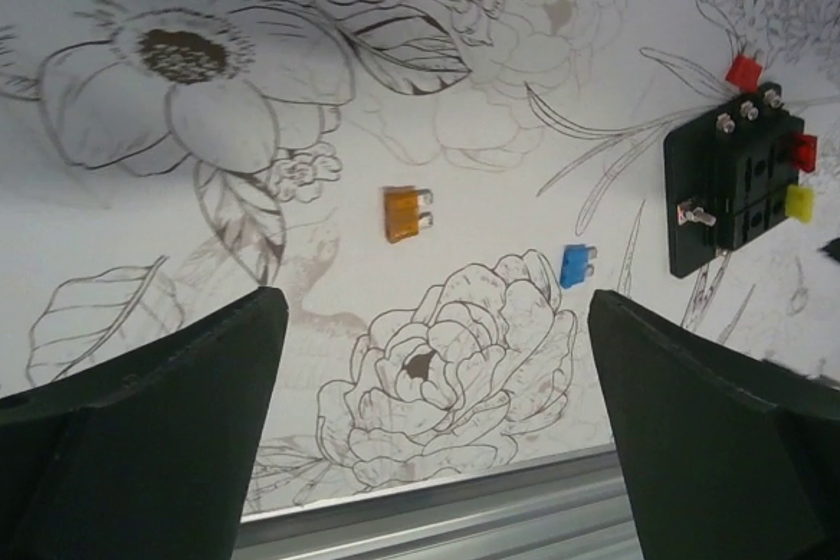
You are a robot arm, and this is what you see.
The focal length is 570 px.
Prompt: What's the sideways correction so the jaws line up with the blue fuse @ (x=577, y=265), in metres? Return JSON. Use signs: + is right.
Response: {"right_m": 0.07}

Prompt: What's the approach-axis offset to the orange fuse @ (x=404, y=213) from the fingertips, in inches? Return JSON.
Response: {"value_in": 2}

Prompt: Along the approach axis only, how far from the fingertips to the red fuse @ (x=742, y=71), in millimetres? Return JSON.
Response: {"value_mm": 140}

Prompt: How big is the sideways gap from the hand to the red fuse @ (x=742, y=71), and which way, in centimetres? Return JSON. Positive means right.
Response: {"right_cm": 15}

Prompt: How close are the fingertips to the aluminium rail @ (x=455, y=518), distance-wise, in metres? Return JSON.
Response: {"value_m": 0.21}

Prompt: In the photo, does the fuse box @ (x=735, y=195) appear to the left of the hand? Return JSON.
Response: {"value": false}

